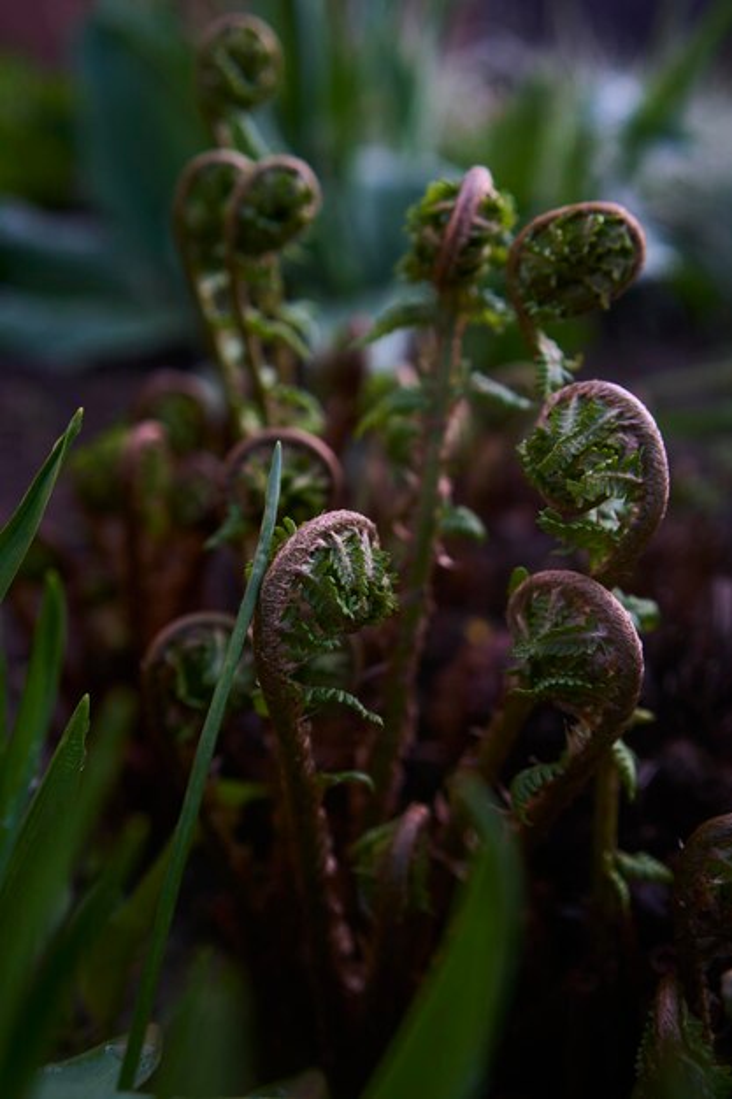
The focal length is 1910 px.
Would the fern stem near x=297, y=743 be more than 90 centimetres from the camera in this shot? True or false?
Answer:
False.
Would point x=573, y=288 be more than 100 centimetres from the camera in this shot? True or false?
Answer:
False.
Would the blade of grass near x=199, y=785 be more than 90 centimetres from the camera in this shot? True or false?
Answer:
False.
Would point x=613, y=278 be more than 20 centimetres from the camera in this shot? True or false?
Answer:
True.
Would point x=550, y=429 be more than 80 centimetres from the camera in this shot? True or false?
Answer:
False.
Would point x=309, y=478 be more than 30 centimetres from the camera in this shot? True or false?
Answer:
True.
